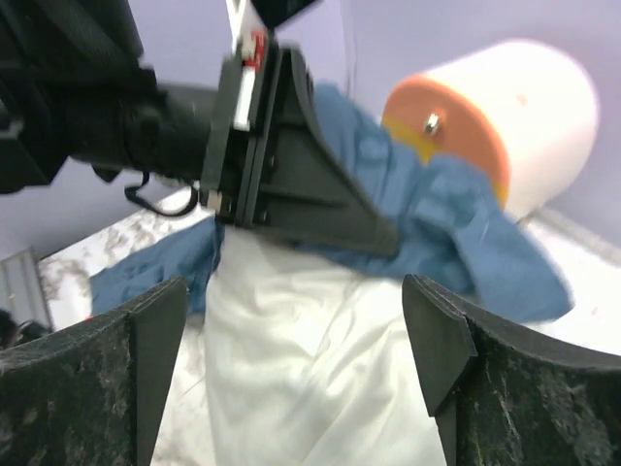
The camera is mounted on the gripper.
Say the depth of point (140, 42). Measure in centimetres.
20.1 cm
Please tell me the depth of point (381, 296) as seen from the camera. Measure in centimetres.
20.1 cm
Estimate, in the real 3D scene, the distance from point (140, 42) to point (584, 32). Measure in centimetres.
52.9 cm
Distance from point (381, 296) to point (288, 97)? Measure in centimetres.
11.5 cm
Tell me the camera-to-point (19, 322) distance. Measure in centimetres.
59.3 cm
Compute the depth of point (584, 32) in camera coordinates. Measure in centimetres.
47.0 cm
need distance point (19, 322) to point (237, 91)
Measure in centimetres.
62.3 cm
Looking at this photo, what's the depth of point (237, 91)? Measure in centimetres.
18.6 cm
